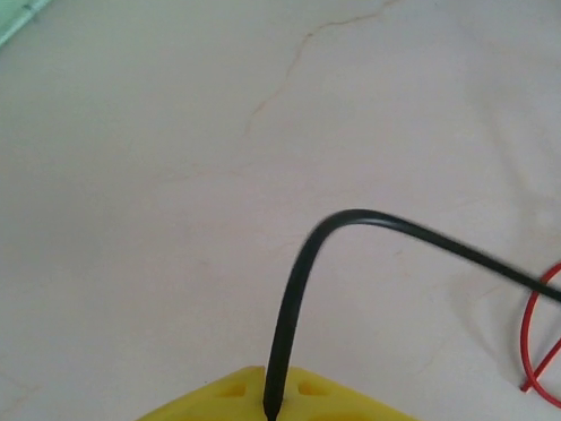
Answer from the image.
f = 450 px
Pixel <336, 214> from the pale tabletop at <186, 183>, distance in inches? Roughly 3.3 inches.
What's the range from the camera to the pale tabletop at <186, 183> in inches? Close to 9.6 inches.
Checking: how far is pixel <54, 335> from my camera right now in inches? Depth: 9.3 inches.
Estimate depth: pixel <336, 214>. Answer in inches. I'd say 9.2 inches.
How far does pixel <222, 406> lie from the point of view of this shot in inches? 2.9 inches.
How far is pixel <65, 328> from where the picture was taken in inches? Roughly 9.3 inches.
